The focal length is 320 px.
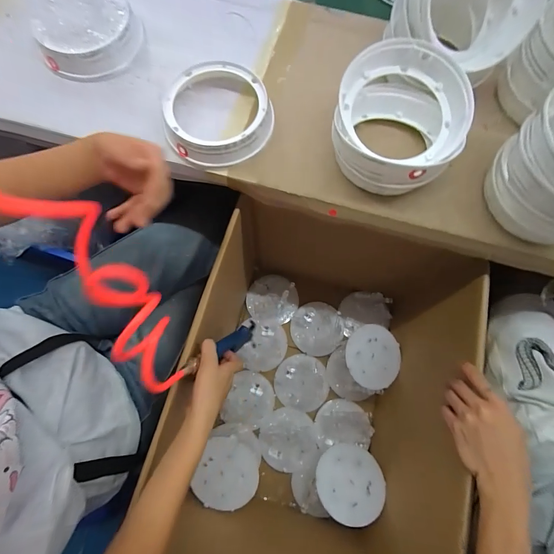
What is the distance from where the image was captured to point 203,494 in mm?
596

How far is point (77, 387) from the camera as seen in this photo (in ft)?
1.442

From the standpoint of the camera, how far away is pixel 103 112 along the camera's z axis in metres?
0.546

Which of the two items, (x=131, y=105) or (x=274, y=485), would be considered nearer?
(x=131, y=105)

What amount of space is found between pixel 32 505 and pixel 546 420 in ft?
2.127

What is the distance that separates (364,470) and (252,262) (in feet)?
1.743

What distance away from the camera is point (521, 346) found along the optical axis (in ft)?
1.721

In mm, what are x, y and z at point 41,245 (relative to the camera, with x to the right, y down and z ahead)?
(-571, -76, 782)

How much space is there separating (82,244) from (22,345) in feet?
0.862

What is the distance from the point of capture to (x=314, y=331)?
2.587 feet

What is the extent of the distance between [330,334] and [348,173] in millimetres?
452

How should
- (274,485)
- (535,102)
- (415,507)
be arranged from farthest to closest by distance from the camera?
(274,485), (415,507), (535,102)

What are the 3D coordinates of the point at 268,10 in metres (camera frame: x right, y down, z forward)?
(-0.013, -0.432, 0.522)

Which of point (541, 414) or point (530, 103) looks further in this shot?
point (541, 414)

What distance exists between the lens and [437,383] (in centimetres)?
57.1

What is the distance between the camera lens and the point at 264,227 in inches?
33.03

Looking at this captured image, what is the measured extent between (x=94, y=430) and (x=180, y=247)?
1.064 feet

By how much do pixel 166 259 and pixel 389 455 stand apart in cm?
58.0

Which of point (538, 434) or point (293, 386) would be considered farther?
point (293, 386)

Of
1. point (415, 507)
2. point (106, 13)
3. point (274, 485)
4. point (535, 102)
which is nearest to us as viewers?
point (535, 102)

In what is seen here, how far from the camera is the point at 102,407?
46.5 cm

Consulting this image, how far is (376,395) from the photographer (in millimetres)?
750

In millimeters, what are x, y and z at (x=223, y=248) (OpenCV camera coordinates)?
(-79, -43, 477)
